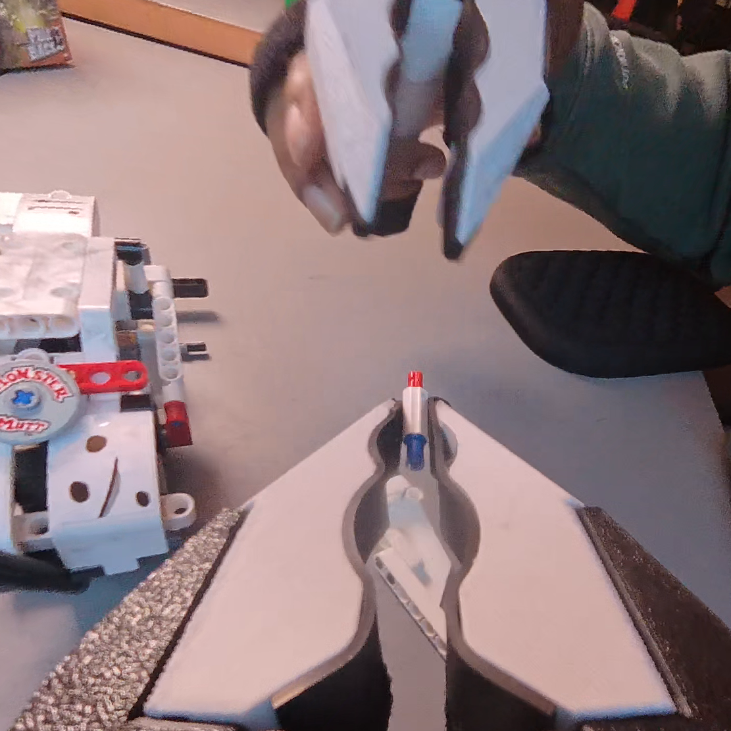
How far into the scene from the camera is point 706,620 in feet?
0.21

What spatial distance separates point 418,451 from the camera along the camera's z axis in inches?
5.17

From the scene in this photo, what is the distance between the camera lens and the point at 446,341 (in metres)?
0.33

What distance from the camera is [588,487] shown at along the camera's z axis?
251mm

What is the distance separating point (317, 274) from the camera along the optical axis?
14.54 inches

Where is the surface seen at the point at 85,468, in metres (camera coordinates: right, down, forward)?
(-0.070, 0.028, 0.142)

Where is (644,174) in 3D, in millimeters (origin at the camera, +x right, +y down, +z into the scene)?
(173, -113, 333)

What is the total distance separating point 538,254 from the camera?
0.39 meters

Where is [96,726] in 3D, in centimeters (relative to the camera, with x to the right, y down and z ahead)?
(-3.1, 4.2, 5.9)

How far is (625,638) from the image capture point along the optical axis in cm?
6.3

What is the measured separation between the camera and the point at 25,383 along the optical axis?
0.483ft

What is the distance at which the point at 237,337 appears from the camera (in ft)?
1.01
